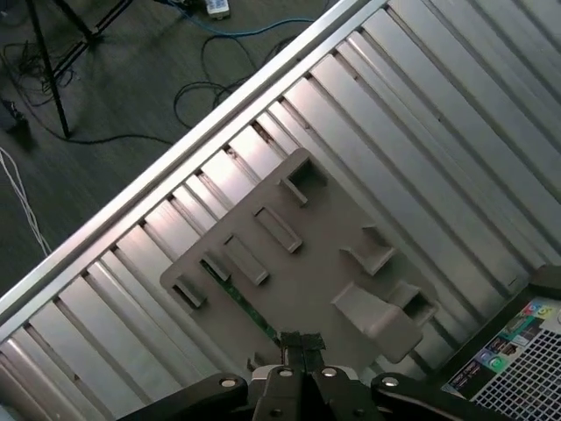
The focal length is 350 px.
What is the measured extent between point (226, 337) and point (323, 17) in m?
0.36

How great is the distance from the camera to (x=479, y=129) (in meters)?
0.38

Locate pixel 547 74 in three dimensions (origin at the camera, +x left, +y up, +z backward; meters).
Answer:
(-0.303, 0.159, -0.388)

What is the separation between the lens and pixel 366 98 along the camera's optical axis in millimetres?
381

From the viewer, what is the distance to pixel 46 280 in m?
0.36

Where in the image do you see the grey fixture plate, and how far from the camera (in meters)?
(324, 264), 0.364 meters

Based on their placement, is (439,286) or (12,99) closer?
(439,286)

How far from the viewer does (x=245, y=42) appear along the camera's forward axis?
1243 millimetres

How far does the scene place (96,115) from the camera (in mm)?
1209

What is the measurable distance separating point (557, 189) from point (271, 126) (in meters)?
0.33

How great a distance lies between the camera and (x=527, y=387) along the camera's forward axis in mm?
288

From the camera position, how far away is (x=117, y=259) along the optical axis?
14.36 inches

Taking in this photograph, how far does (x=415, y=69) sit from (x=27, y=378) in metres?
0.53

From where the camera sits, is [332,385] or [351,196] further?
[351,196]

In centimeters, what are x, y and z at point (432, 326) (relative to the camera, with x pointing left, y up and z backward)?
(-16.6, -12.0, -37.4)

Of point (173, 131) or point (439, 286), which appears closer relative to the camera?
point (439, 286)

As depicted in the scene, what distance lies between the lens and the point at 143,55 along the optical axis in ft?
4.01

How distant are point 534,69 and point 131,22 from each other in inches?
50.29
